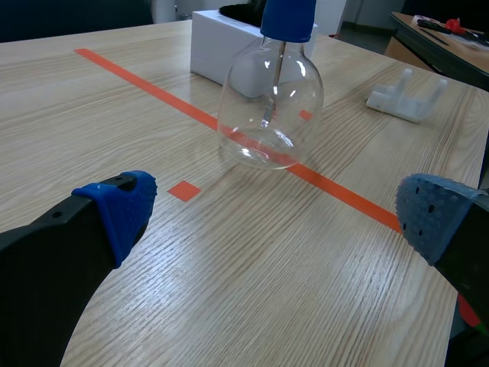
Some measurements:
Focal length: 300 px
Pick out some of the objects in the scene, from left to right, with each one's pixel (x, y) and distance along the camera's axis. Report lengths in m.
red object: [183, 190], 0.247 m
white box: [216, 37], 0.385 m
clear glass flask: [270, 109], 0.240 m
red object: [306, 115], 0.247 m
red object: [386, 218], 0.263 m
white plastic holder: [389, 99], 0.424 m
black tool: [425, 24], 1.209 m
red object: [452, 24], 1.212 m

